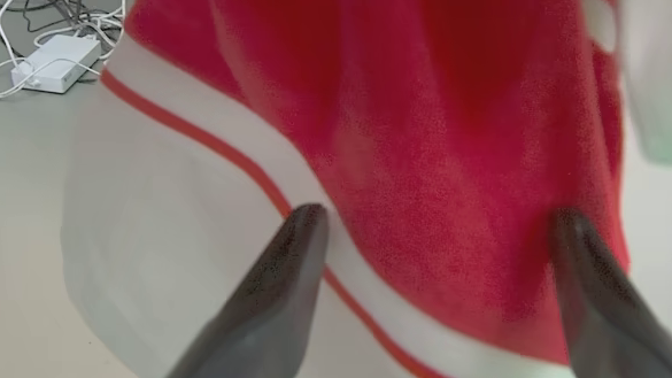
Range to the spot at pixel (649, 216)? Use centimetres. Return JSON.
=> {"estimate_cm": 56.7}
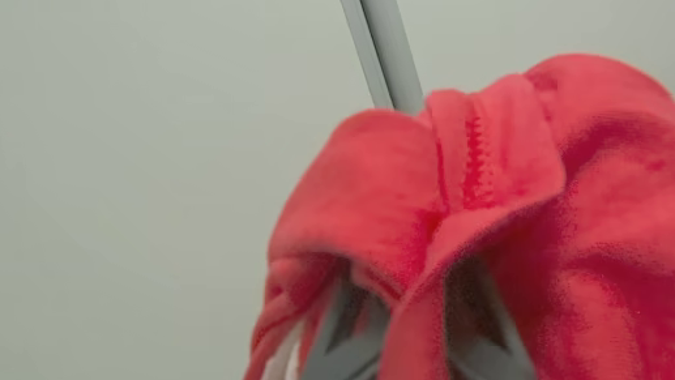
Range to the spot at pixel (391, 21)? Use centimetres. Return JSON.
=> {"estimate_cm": 76.0}
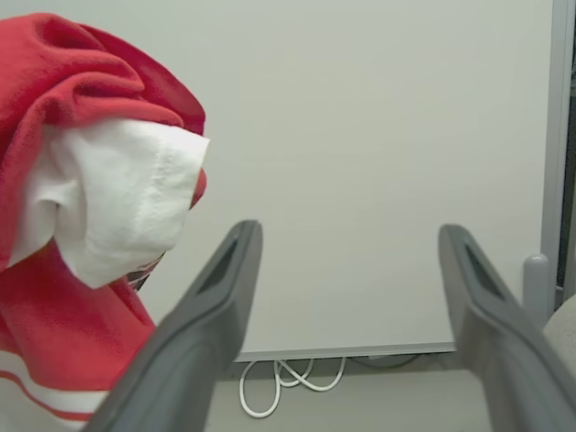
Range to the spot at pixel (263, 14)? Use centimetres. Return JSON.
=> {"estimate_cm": 60.8}
